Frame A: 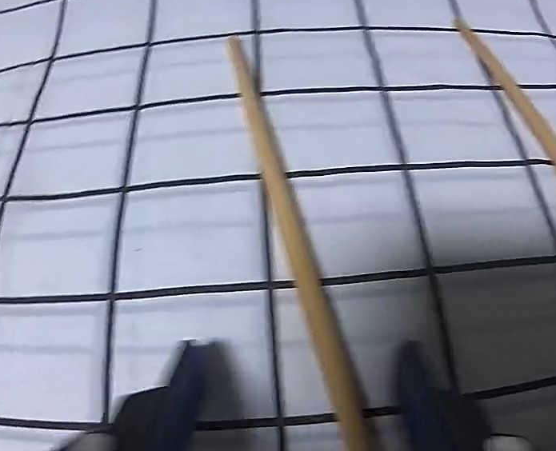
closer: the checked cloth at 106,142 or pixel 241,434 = pixel 241,434
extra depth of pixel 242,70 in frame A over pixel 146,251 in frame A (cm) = 3.7
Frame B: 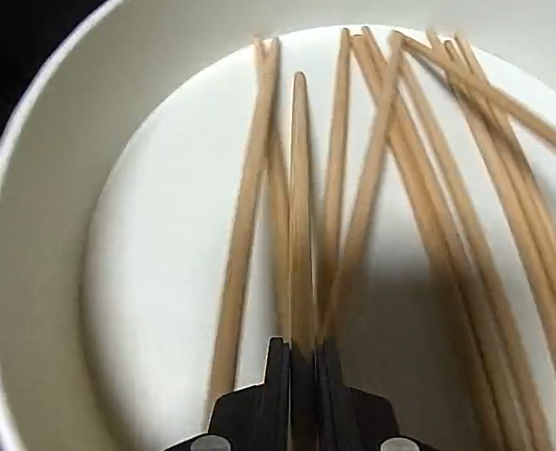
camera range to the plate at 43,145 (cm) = 14.4
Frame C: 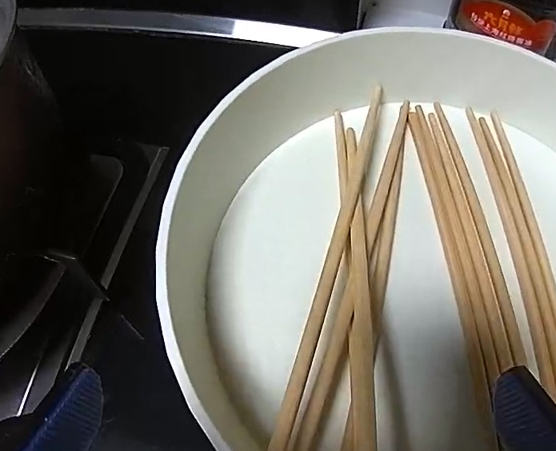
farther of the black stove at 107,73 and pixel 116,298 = black stove at 107,73
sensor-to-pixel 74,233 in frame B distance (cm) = 16.9
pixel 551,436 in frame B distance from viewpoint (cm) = 14.9
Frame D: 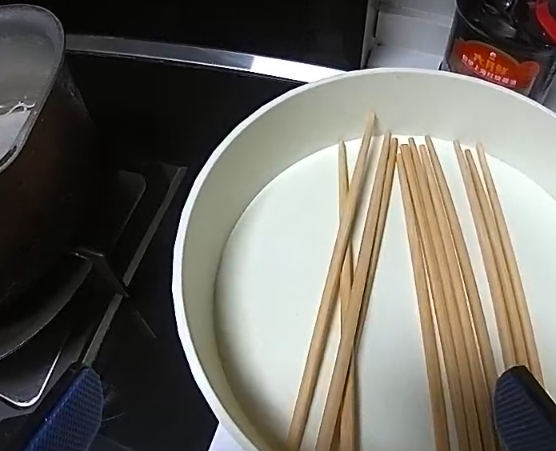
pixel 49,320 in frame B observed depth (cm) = 14.0
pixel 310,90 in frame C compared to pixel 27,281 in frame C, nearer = pixel 27,281 in frame C
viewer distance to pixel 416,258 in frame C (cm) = 25.8
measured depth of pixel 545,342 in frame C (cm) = 22.7
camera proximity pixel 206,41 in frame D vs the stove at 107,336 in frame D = stove at 107,336 in frame D
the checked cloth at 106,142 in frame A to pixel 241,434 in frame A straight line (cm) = 11.3
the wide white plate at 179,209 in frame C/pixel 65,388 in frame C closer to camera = pixel 65,388 in frame C
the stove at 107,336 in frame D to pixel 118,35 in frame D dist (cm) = 32.4
